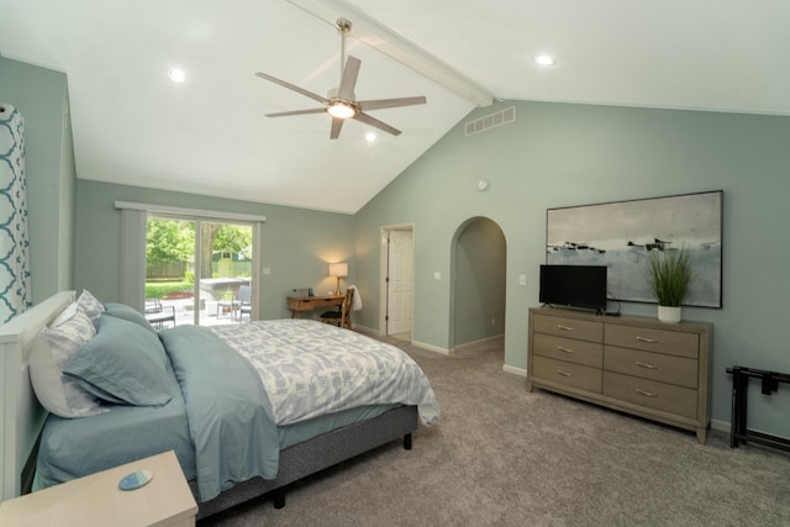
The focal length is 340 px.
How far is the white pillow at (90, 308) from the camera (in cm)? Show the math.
Edges: (84, 289), (97, 327)
Physical size ≈ 26.2 cm
Size in pixels = √((97 − 84)² + (327 − 289)²) = 40 px
Distance from the camera = focal length × physical size ÷ size in pixels = 340 × 26.2 ÷ 40 = 222.7 cm
